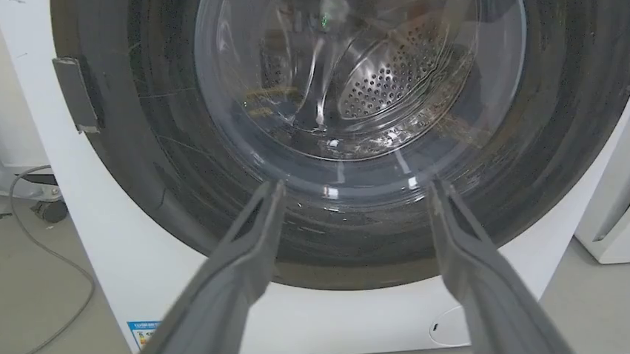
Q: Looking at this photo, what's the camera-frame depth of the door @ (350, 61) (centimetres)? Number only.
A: 38.1
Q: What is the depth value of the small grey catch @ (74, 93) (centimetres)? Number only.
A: 30.6
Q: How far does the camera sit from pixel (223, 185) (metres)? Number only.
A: 0.385
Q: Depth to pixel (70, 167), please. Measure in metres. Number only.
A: 0.385
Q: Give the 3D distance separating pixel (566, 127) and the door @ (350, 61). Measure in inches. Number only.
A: 9.0
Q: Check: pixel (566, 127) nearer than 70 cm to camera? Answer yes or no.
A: Yes
